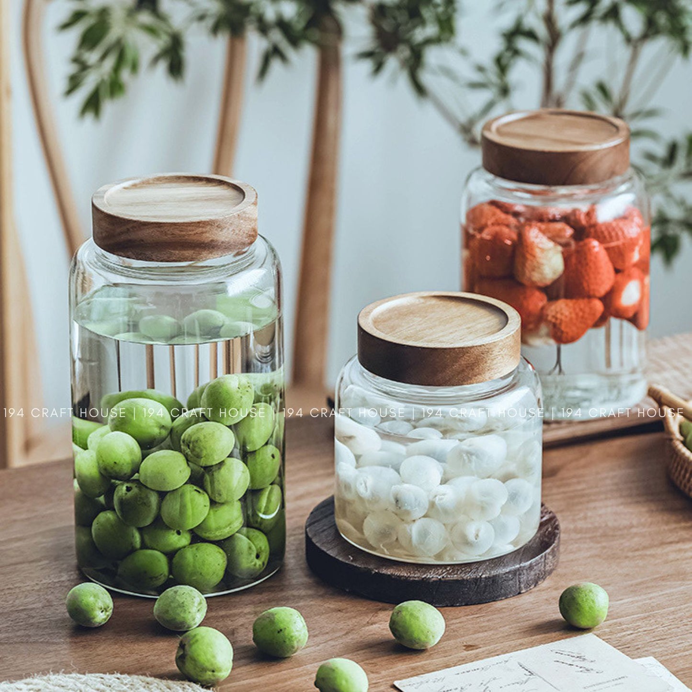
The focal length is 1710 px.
- How far into the scene is the wooden lid seen at column 174, row 217, counting from the camera in centimeters?
= 91.8
- Does the white pickled fruit seen at column 478, row 456 fall at a range of less than 180 centimetres from the camera? Answer yes or no.
= Yes
- From this vantage point, how far off is the spot at column 101, row 456 in centimeters?
= 93.7
- Depth estimate for the dark wood coaster seen at column 427, row 577, please. (Unit: centimeters)
= 95.1
- What's the range from the camera to the green fruit in jar seen at column 143, row 393 in centimeters?
= 94.2
- At what distance from the camera does the spot at column 217, row 498 appear in centimeters?
= 93.6
